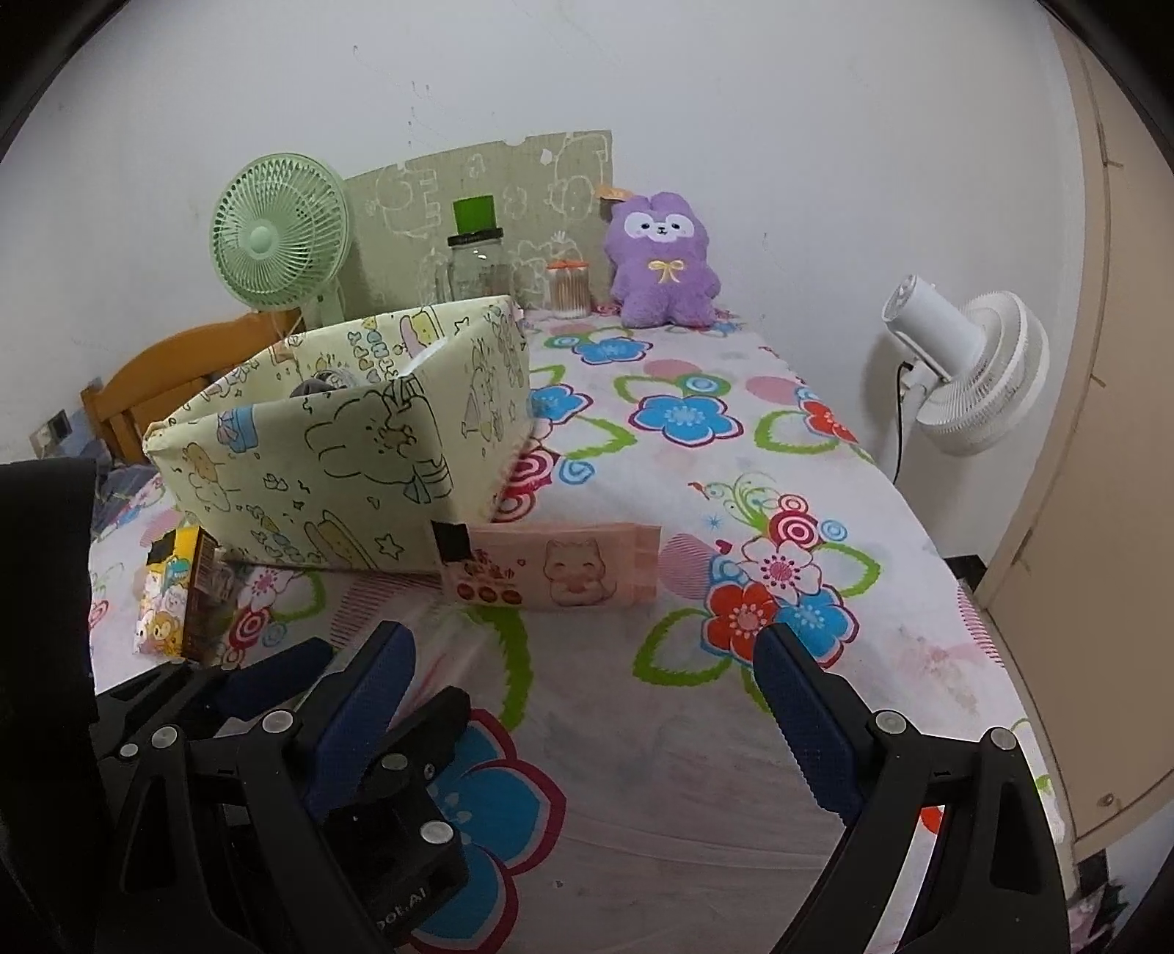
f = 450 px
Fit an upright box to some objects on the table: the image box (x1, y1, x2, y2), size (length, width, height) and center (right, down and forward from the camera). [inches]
pink tissue pack: [433, 523, 660, 610]; [3.6, 0.4, 1.5]; [-0.7, 1.5, 7.0] in

